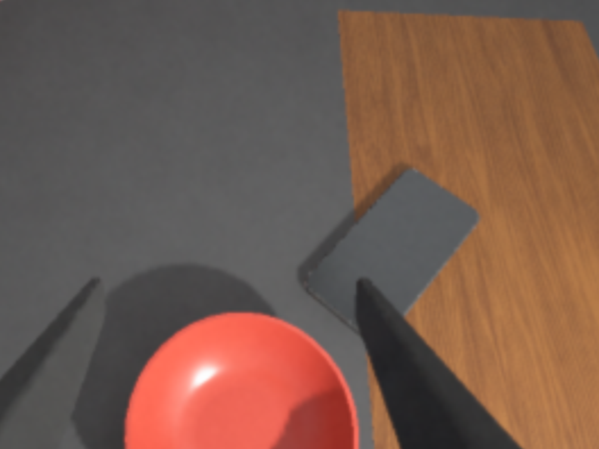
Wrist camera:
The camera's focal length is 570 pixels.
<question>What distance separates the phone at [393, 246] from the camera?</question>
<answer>around 0.494 meters</answer>
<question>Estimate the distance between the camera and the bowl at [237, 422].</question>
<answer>around 0.415 meters</answer>
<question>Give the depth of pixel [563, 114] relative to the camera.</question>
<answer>around 0.600 meters</answer>
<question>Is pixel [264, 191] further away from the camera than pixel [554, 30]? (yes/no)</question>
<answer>no</answer>
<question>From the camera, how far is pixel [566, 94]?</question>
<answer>around 0.615 meters</answer>
